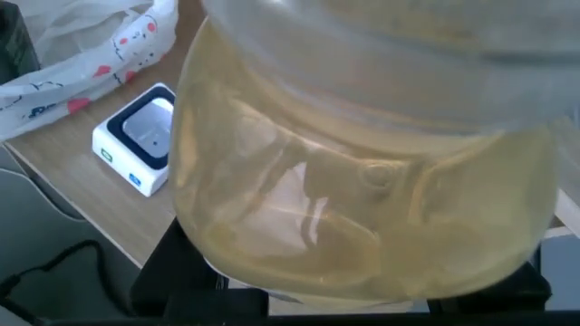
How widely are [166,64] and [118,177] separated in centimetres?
20.0

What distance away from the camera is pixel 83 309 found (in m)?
0.86

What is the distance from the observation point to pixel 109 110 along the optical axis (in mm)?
417

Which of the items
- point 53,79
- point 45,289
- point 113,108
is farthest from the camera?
point 45,289

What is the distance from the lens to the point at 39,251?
0.88 meters

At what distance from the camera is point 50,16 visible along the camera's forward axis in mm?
403

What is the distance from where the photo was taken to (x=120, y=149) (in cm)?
35.8

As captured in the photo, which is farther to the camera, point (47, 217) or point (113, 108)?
point (47, 217)

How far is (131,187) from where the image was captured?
392mm

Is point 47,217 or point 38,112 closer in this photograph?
point 38,112

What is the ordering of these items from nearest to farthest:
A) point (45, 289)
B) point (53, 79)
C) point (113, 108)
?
point (53, 79) → point (113, 108) → point (45, 289)

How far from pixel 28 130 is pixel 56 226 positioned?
0.75 metres

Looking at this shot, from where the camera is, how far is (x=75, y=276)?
88.8 centimetres

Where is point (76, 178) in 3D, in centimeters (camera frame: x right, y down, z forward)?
(-26.4, 2.0, 36.8)

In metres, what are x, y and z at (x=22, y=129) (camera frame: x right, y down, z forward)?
(-0.306, -0.039, 0.339)

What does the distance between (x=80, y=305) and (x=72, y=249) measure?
17.0 cm

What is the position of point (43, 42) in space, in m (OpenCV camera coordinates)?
(-0.328, -0.164, 0.396)

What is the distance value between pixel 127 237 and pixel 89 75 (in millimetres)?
195

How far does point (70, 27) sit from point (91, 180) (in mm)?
229

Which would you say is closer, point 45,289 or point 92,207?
point 92,207

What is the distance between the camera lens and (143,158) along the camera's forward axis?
363 millimetres

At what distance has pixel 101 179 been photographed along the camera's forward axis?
0.38 metres

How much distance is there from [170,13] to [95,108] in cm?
16.9
